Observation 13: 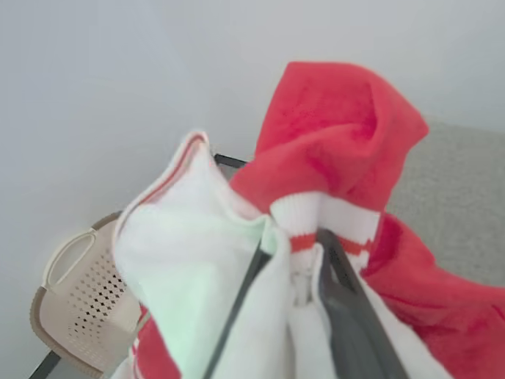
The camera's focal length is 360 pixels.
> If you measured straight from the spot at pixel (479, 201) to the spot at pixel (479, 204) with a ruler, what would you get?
0.1 in.
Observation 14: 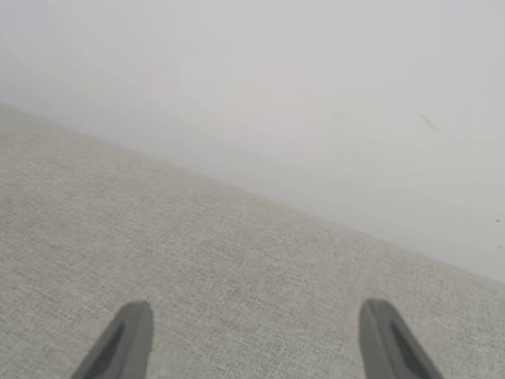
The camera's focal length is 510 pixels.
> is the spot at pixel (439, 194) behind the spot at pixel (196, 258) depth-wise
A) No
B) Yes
B
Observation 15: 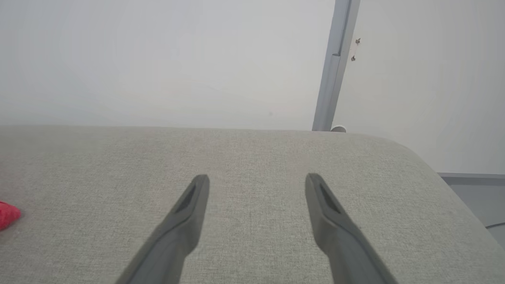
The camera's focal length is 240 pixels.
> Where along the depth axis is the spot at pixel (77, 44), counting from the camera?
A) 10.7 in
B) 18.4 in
B
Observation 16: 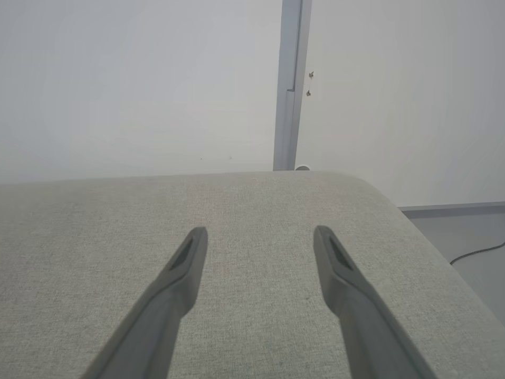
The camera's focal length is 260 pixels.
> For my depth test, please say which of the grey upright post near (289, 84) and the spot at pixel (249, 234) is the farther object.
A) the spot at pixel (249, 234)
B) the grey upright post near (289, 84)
B
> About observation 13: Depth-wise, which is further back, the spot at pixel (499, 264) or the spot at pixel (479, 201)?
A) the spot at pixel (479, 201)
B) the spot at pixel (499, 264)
A
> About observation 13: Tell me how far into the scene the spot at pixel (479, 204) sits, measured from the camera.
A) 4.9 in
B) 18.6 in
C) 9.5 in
C
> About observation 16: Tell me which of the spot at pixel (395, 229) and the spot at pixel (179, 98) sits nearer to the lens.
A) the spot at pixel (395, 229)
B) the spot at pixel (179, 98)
A
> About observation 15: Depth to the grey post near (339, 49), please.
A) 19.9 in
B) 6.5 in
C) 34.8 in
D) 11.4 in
A
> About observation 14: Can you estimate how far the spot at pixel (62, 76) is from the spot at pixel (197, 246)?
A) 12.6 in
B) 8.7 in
A
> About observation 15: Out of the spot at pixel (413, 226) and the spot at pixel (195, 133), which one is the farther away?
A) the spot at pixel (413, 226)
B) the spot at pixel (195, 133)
B
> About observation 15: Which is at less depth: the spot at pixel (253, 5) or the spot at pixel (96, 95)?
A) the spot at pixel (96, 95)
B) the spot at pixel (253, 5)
B
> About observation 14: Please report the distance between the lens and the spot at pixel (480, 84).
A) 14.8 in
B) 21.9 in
A
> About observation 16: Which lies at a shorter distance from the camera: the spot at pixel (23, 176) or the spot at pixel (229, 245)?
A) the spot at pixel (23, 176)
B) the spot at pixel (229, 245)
B
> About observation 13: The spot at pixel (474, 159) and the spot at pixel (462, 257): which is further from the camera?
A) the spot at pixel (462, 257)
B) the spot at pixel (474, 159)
B
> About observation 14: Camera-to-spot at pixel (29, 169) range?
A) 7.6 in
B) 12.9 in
B
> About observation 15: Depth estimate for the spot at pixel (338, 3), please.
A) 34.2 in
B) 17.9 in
B
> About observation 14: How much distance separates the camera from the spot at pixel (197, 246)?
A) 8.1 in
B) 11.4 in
B
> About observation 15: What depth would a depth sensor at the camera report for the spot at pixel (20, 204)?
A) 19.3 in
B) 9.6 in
B
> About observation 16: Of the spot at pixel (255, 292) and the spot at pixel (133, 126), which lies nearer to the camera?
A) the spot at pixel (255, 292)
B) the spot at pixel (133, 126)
A
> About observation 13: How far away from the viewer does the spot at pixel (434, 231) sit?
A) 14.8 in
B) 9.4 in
B
